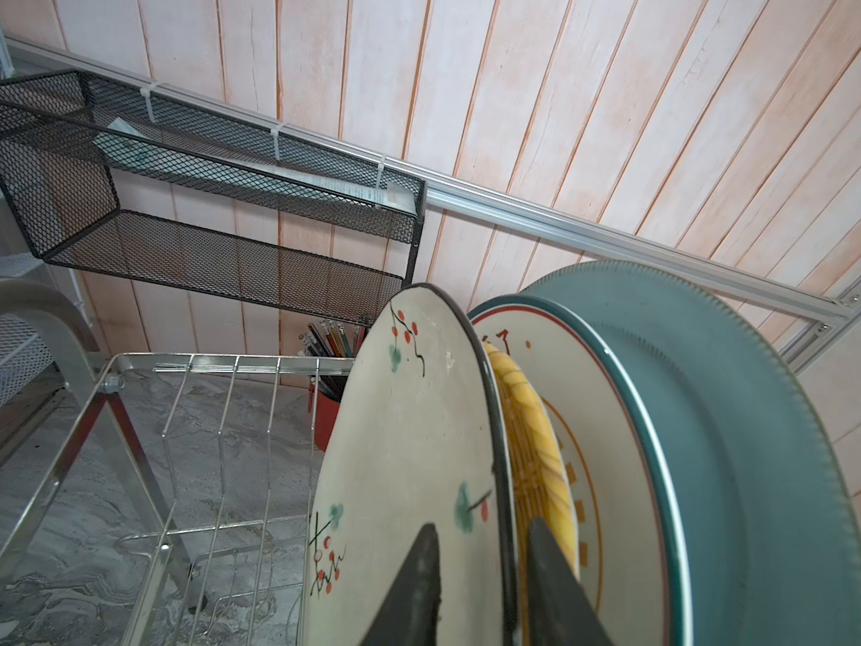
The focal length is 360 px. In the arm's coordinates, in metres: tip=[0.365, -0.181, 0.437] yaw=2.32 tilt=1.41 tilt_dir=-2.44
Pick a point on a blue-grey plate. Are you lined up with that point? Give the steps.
Blue-grey plate: at (731, 447)
Spot straight below the gripper: (479, 542)
Error right in the picture ≈ 0.082 m
Error up in the picture ≈ 0.029 m
Picture right, in the arm's axes = (cos(yaw), sin(yaw)) = (cos(2.32), sin(2.32)) = (-0.681, 0.732)
Picture up, in the arm's axes = (-sin(yaw), cos(yaw)) = (-0.732, -0.681)
Move = error right × picture right + error up × picture up = 0.082 × (-0.681, 0.732) + 0.029 × (-0.732, -0.681) = (-0.077, 0.040) m
New position = tip + move = (0.365, -0.181) + (-0.077, 0.040) = (0.288, -0.141) m
Distance to move = √((-0.077)² + 0.040²) = 0.087 m
Lined up (within 0.02 m)? 0.087 ≥ 0.02, so no
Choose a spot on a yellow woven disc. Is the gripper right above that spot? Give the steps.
Yellow woven disc: at (527, 447)
Spot straight below the gripper: (479, 542)
Error right in the picture ≈ 0.016 m
Error up in the picture ≈ 0.029 m
Picture right, in the arm's axes = (cos(yaw), sin(yaw)) = (cos(2.32), sin(2.32)) = (-0.681, 0.732)
Picture up, in the arm's axes = (-sin(yaw), cos(yaw)) = (-0.732, -0.681)
Move = error right × picture right + error up × picture up = 0.016 × (-0.681, 0.732) + 0.029 × (-0.732, -0.681) = (-0.032, -0.008) m
New position = tip + move = (0.365, -0.181) + (-0.032, -0.008) = (0.333, -0.189) m
Distance to move = √((-0.032)² + (-0.008)²) = 0.033 m
Lined up (within 0.02 m)? 0.033 ≥ 0.02, so no
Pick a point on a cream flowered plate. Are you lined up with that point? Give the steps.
Cream flowered plate: at (407, 447)
Spot straight below the gripper: (479, 542)
Error right in the picture ≈ -0.019 m
Error up in the picture ≈ 0.057 m
Picture right, in the arm's axes = (cos(yaw), sin(yaw)) = (cos(2.32), sin(2.32)) = (-0.681, 0.732)
Picture up, in the arm's axes = (-sin(yaw), cos(yaw)) = (-0.732, -0.681)
Move = error right × picture right + error up × picture up = -0.019 × (-0.681, 0.732) + 0.057 × (-0.732, -0.681) = (-0.029, -0.053) m
New position = tip + move = (0.365, -0.181) + (-0.029, -0.053) = (0.336, -0.234) m
Distance to move = √((-0.029)² + (-0.053)²) = 0.060 m
Lined up (within 0.02 m)? 0.060 ≥ 0.02, so no
